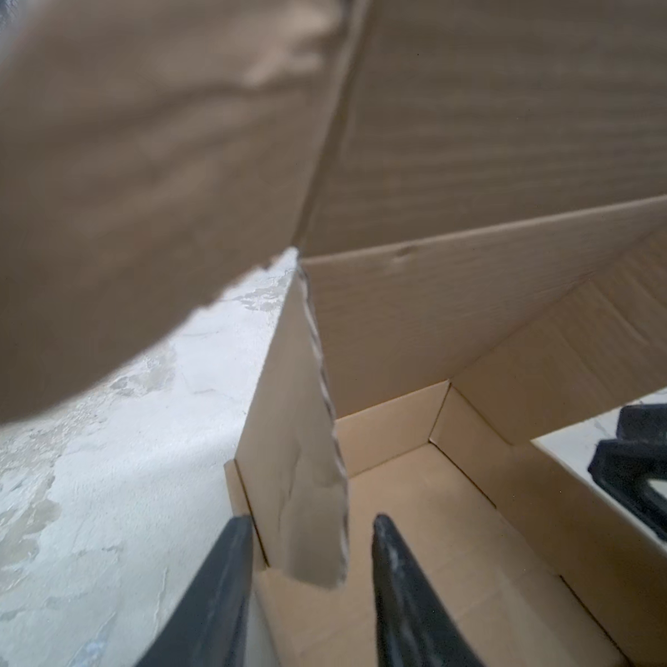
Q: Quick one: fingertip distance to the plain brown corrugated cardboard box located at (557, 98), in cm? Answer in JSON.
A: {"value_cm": 9.8}
